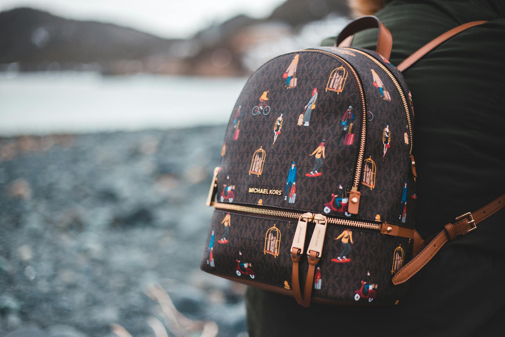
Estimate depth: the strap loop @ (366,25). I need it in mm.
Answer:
591 millimeters
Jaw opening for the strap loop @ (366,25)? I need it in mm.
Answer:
63 millimeters
